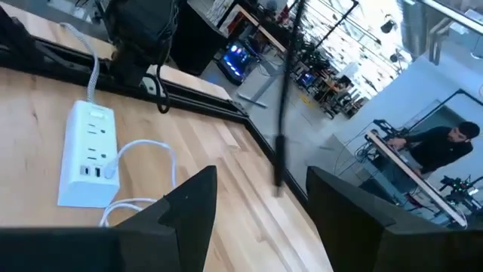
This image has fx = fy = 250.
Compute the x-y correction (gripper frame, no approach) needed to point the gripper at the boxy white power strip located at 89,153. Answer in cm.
17 to the left and 6 down
